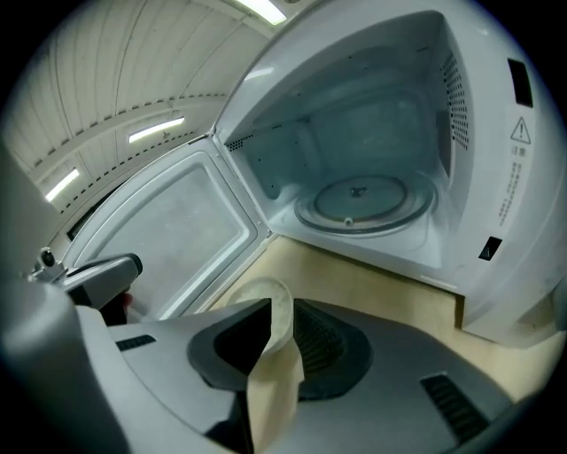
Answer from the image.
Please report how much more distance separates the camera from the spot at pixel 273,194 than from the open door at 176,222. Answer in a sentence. The front-to-back separation from the open door at 176,222 back to the spot at pixel 273,194 is 10.7 centimetres.
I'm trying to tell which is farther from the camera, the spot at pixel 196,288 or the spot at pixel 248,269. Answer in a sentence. Checking the spot at pixel 196,288 against the spot at pixel 248,269, the farther from the camera turns out to be the spot at pixel 248,269.
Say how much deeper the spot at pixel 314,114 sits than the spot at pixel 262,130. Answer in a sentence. Relative to the spot at pixel 262,130, the spot at pixel 314,114 is further back by 4.1 centimetres.
